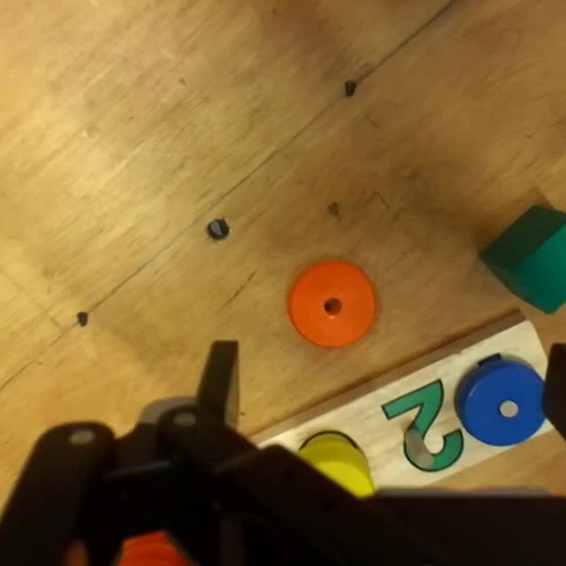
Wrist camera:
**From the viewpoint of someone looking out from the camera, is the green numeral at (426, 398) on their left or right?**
right

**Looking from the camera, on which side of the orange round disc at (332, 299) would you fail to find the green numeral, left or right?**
left

